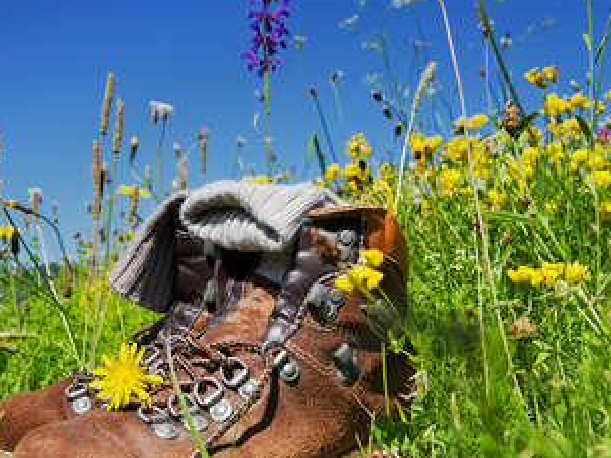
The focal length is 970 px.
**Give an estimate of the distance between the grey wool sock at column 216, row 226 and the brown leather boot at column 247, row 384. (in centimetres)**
14.3 cm

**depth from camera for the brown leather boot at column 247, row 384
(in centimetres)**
71.1 cm

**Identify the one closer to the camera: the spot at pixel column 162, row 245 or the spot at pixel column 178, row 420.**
the spot at pixel column 178, row 420

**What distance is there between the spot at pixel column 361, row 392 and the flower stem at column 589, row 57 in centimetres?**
35.7 cm

